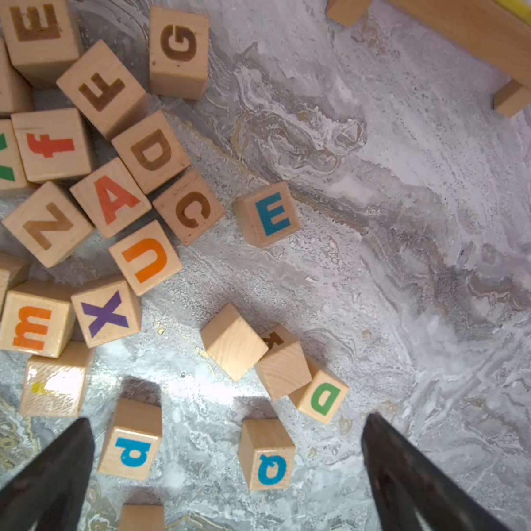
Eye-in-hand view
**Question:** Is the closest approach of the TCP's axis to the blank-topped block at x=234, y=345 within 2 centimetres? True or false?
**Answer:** False

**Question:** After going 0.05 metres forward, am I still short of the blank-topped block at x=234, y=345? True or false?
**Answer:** True

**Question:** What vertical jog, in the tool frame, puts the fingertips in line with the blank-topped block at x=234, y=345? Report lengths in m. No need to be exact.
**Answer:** Down by 0.04 metres

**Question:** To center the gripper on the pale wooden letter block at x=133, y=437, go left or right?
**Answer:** Left

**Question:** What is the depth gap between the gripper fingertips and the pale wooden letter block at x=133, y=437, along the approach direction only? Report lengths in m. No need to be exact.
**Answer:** Around 0.05 metres

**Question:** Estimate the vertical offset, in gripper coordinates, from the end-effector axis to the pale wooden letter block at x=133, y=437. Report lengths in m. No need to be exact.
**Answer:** Down by 0.08 metres

